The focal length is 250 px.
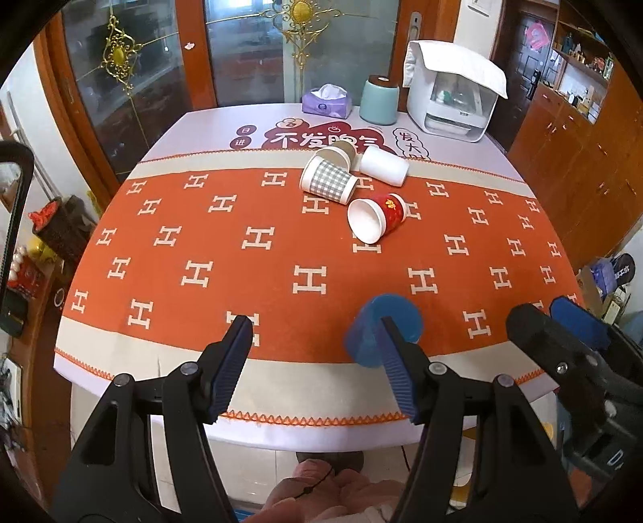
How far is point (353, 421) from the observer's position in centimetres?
25.7

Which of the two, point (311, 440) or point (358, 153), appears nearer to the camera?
point (311, 440)

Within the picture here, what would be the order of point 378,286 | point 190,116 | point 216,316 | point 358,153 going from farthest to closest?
point 190,116
point 358,153
point 378,286
point 216,316

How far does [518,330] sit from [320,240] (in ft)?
1.137

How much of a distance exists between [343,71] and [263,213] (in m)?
0.651

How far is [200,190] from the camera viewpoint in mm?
476

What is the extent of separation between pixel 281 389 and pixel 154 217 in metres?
0.411

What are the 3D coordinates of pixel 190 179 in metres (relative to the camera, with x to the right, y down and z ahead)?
(-0.287, -0.170, 0.498)

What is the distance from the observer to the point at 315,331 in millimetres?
327

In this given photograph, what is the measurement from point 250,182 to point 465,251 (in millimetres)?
453

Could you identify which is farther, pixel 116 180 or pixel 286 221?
pixel 116 180

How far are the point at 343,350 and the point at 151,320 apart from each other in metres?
0.294

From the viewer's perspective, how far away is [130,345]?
28.7 cm

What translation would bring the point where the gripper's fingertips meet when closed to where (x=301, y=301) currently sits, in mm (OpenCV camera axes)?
(-20, 33, 221)

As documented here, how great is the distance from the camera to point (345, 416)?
0.261 m

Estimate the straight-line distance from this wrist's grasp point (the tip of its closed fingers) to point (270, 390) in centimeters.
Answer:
21.1

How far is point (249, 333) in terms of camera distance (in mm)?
116

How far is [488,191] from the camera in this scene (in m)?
0.523

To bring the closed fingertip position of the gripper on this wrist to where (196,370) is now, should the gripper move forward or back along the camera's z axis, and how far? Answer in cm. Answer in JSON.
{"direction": "back", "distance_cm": 5.4}

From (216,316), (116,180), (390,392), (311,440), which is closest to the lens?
(311,440)

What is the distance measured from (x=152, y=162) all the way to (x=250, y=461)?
1.174 m

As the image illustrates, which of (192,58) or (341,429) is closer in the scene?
(341,429)

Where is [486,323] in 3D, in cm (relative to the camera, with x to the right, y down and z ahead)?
(28.6, 11.7, 33.0)

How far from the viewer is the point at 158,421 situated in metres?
0.221

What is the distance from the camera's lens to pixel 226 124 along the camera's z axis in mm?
655

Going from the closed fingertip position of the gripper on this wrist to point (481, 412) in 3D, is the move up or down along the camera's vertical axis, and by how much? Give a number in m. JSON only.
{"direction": "down", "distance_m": 0.023}

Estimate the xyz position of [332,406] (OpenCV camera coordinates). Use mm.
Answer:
(21, 192, 268)
